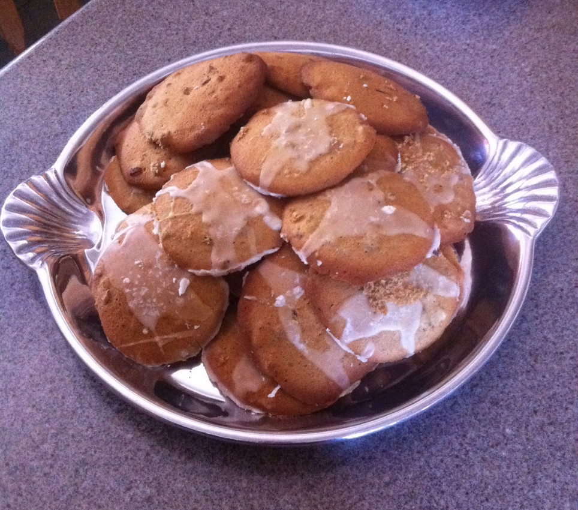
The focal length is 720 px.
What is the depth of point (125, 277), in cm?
36.5
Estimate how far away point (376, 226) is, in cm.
34.0
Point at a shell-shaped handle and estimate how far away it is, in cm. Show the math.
Location: (517, 188)
Endpoints: (497, 141), (536, 236)
Apparent size = sqrt((536 - 497)^2 + (236 - 141)^2) = 103 px
True size: about 5.6 cm
Distance = focal length * true size / apparent size = 720 * 5.6 / 103 = 39.1 cm
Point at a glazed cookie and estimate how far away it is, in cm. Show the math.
Location: (294, 334)
Endpoints: (255, 268), (333, 401)
Apparent size = sqrt((333 - 255)^2 + (401 - 268)^2) = 154 px
True size: about 7.6 cm
Distance = focal length * true size / apparent size = 720 * 7.6 / 154 = 35.5 cm
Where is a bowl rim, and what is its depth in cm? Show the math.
Location: (334, 429)
Endpoints: (61, 152), (485, 361)
Apparent size = sqrt((485 - 61)^2 + (361 - 152)^2) = 473 px
True size: about 23.8 cm
Distance = focal length * true size / apparent size = 720 * 23.8 / 473 = 36.2 cm
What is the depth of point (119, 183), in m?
0.400
